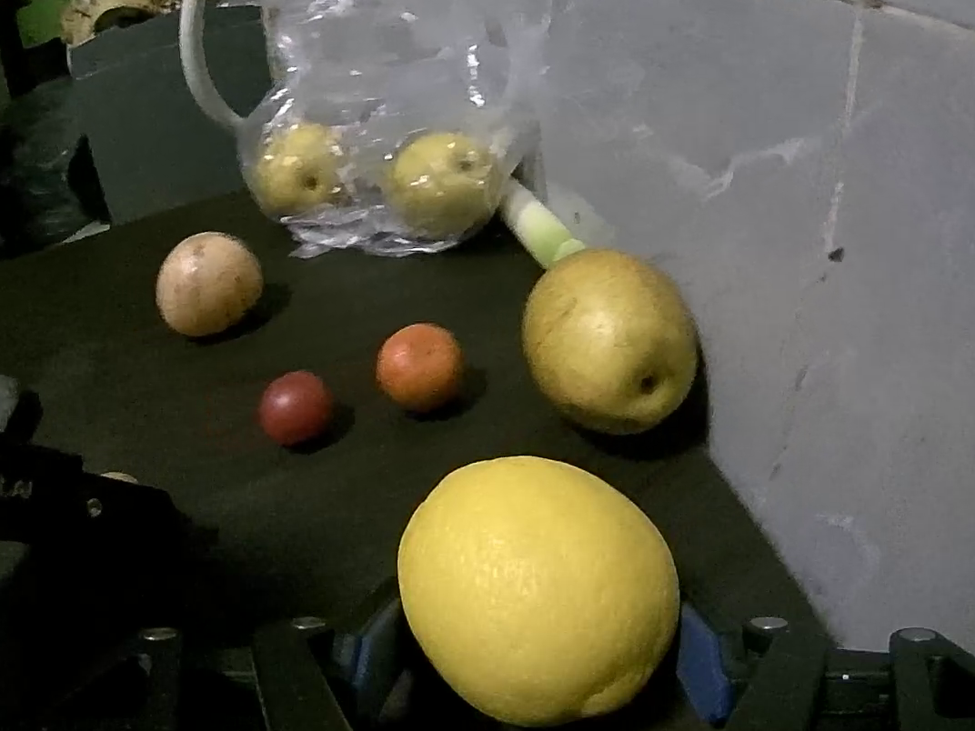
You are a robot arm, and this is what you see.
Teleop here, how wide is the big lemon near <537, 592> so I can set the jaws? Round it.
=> 0.05 m.
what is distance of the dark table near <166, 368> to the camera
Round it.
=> 0.27 m.
